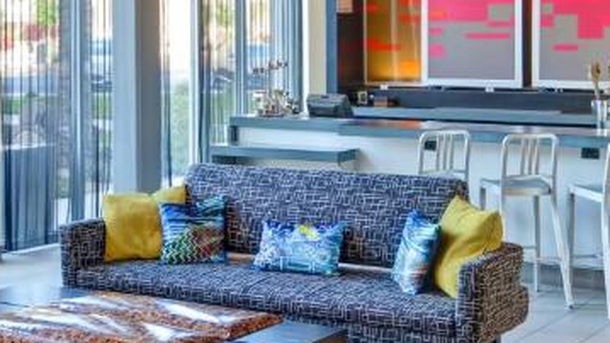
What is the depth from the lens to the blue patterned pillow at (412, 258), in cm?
558.4
